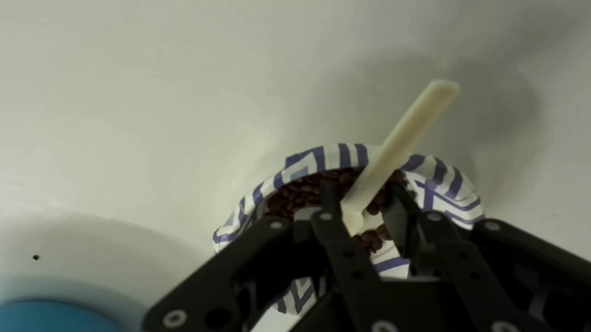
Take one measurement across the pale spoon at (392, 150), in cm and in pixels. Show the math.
True size: about 1.3 cm
Edges: (382, 143), (405, 160)
Size in the image = sqrt((405 - 382)^2 + (160 - 143)^2) = 29 px
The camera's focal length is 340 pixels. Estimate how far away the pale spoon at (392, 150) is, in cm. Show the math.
Depth = focal length * true size / size in the image = 340 * 1.3 / 29 = 15.2 cm
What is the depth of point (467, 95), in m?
0.17
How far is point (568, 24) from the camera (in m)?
0.15
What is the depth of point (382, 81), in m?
0.16
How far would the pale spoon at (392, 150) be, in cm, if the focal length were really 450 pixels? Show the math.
Depth = focal length * true size / size in the image = 450 * 1.3 / 29 = 20.2 cm
